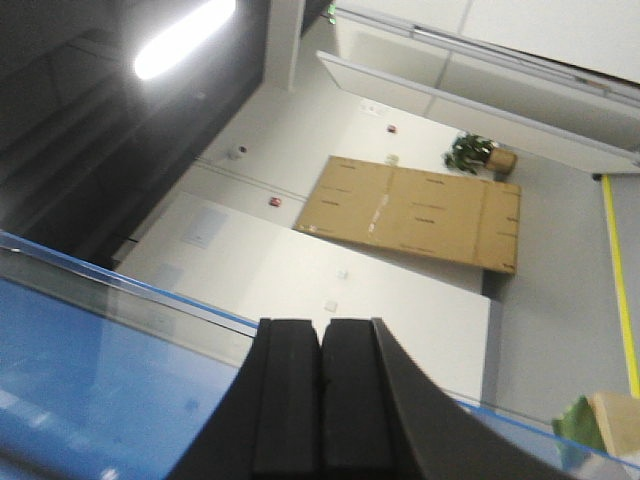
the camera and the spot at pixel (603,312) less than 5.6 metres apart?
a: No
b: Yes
b
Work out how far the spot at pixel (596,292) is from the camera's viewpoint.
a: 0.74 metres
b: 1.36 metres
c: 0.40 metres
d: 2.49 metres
d
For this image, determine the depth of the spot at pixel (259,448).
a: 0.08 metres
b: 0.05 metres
a
